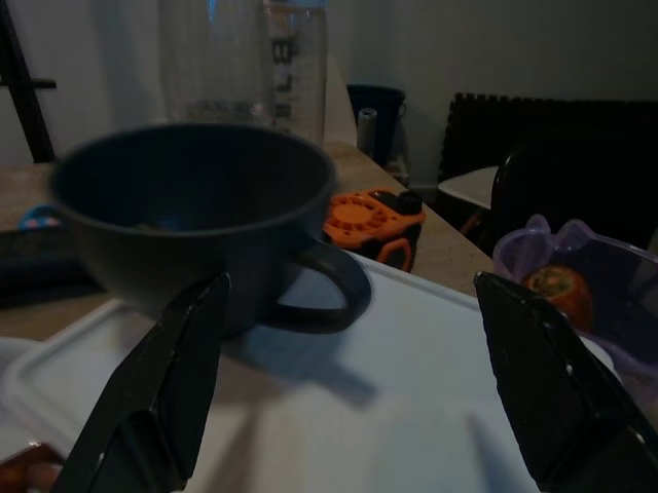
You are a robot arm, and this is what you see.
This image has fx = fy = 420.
Question: How far is point (66, 471) from me, looking through this camera? Measure in millimeters.
Answer: 61 millimetres

Question: Can you tell me whether point (206, 237) or point (548, 456) is closer to the camera?
Answer: point (548, 456)

Question: how far is point (320, 62) from point (184, 361) in real life
Measure in millimeters.
Answer: 421 millimetres

Question: Is it more than 600 millimetres from the camera to point (320, 62)? Return a boolean.
Answer: false

Question: the camera and point (295, 97) less than 220 millimetres apart? Return a boolean.
Answer: false

Question: Say the depth of point (184, 361). Measure in millimeters.
Answer: 77 millimetres

